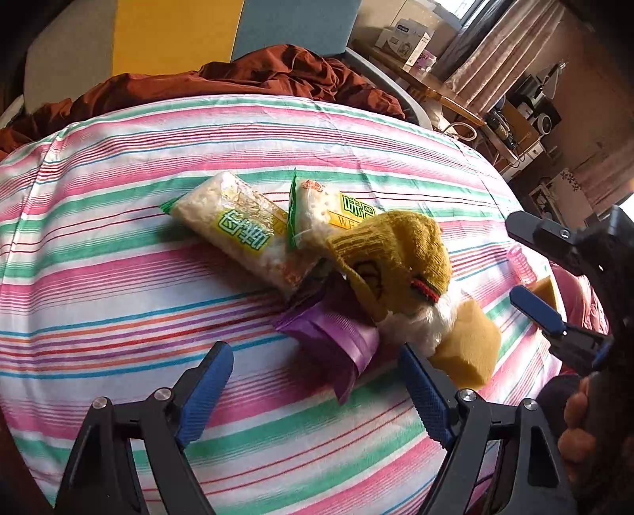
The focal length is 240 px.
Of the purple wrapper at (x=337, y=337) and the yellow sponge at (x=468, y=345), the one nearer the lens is the purple wrapper.
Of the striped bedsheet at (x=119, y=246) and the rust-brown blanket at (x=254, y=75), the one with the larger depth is the rust-brown blanket.
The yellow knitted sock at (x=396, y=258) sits 11.9 cm from the camera.
